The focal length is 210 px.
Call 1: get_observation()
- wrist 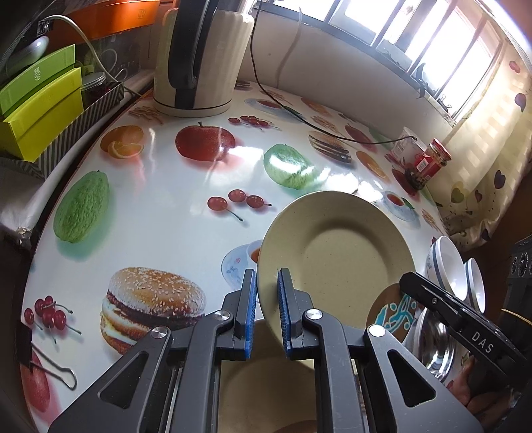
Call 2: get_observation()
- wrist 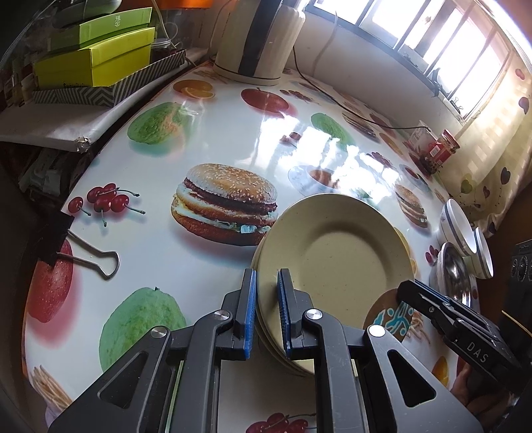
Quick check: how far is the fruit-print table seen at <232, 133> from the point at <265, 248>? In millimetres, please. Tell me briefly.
Just about 162 mm.
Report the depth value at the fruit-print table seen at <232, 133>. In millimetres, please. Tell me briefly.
The camera is 229 mm from the fruit-print table seen at <232, 133>.
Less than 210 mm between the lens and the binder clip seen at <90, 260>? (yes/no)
Yes
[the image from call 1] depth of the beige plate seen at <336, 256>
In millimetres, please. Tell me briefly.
That's 155 mm.
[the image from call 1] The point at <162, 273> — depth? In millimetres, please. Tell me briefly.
Estimated at 157 mm.
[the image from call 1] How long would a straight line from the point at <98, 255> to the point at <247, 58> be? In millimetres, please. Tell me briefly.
About 505 mm.
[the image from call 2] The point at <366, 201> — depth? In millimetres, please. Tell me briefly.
Depth: 245 mm.
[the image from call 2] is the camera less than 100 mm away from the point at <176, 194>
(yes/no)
No
